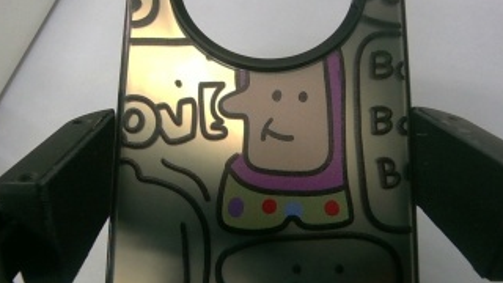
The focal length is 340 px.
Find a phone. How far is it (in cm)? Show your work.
Position in the image: (263, 233)
Endpoints: (120, 133), (406, 133)
Size in pixels = 406 − 120 = 286 px
Actual size ≈ 6.9 cm
Depth = focal length × actual size / size in pixels = 340 × 6.9 / 286 = 8.2 cm
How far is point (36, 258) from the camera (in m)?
0.062
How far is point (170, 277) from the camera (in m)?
0.077
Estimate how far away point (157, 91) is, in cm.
8.3
